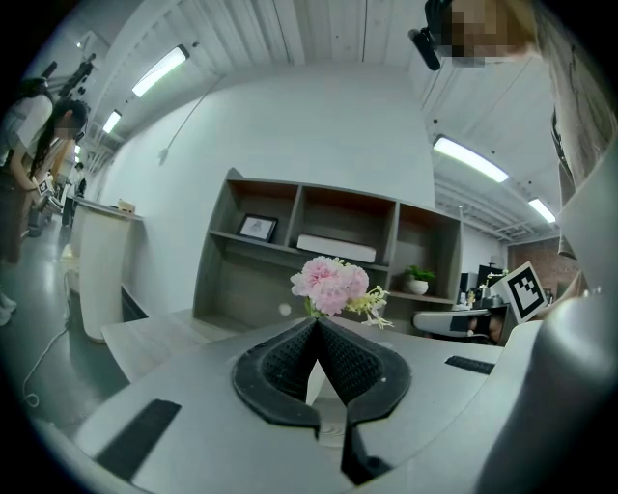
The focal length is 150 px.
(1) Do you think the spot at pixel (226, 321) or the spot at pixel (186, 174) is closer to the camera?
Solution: The spot at pixel (226, 321).
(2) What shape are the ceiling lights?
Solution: Long and rectangular
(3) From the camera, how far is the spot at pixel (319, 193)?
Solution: ~48 centimeters.
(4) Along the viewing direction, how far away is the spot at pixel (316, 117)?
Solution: ~64 centimeters.
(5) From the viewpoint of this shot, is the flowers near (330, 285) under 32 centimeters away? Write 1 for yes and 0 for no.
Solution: 1
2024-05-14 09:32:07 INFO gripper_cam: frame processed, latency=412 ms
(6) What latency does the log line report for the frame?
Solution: 412 ms
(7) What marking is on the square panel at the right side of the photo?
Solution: It has a black and white blocky pattern, like a printed visual tag.
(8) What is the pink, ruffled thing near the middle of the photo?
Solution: It is a pink flower.
